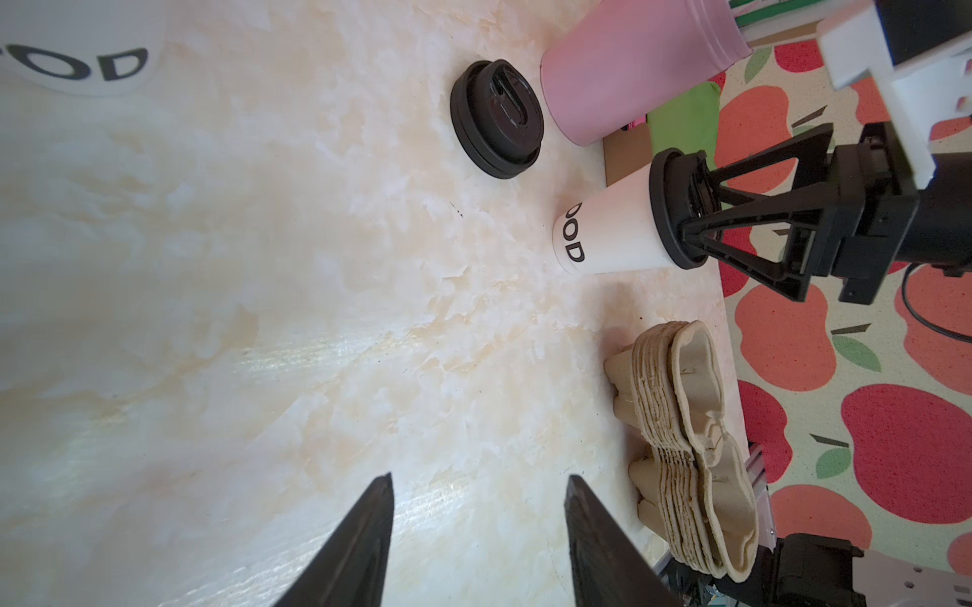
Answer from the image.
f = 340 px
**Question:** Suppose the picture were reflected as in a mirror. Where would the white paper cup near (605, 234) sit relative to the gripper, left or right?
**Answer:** Left.

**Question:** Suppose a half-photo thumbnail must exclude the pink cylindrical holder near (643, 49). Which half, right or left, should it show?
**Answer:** Left.

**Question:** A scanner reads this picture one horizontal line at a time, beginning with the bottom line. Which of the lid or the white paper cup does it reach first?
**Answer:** The white paper cup.

